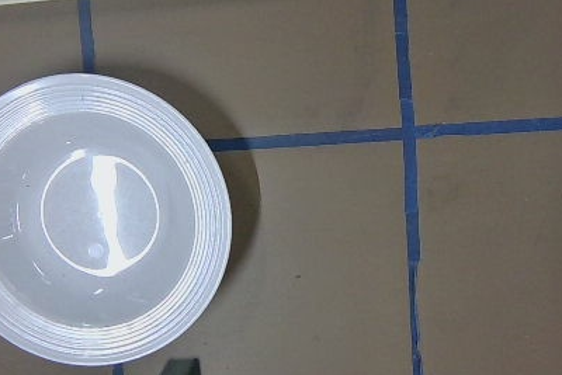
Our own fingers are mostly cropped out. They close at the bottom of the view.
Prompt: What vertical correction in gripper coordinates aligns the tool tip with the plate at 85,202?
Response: You'd move 36 millimeters down.

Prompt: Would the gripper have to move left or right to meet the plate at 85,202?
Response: Left for the plate at 85,202.

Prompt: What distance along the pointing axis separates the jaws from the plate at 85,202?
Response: Estimated 353 millimeters.

